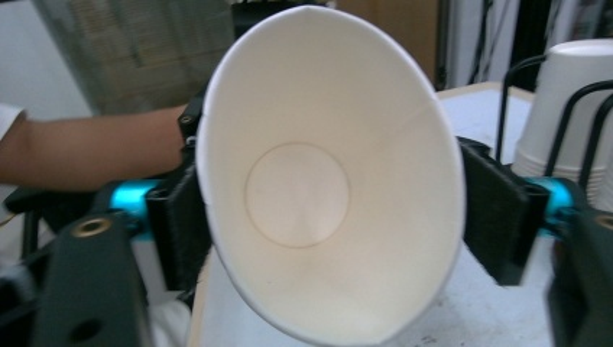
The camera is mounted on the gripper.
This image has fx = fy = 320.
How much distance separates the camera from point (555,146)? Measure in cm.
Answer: 24.4 cm
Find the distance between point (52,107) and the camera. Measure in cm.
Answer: 182.7 cm
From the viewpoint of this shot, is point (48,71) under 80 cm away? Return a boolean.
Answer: false
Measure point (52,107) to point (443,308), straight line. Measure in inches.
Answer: 90.7 in
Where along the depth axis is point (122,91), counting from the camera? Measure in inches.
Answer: 78.1 in
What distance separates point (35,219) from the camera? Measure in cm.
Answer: 131.4 cm
